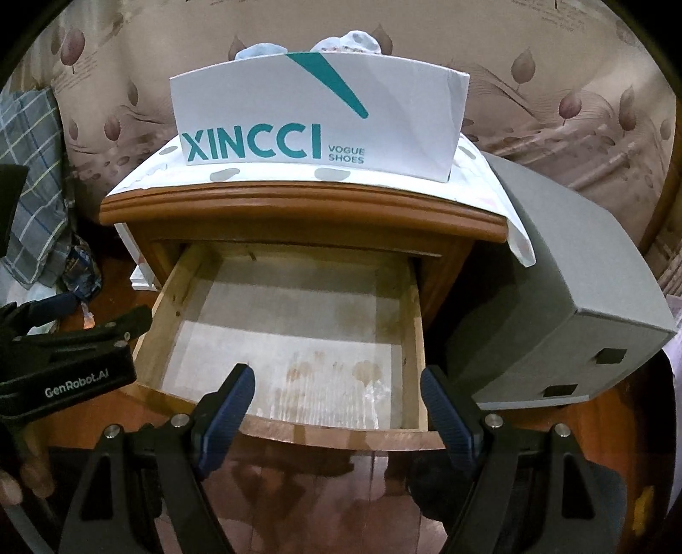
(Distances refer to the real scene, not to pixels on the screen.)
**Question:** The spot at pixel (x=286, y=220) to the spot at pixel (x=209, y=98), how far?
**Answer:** approx 0.16 meters

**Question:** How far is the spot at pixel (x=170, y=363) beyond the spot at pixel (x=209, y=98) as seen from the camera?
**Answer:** 0.14 meters more distance.

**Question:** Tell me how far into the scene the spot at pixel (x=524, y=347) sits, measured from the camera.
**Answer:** Close to 0.26 meters.

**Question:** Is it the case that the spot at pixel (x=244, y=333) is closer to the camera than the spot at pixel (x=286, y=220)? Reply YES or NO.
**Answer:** NO

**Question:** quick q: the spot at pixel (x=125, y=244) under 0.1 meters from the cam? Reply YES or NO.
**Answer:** NO

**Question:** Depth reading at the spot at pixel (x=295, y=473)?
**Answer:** Looks like 0.45 meters.

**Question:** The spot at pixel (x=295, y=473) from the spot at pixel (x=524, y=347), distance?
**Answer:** Estimated: 0.48 meters.

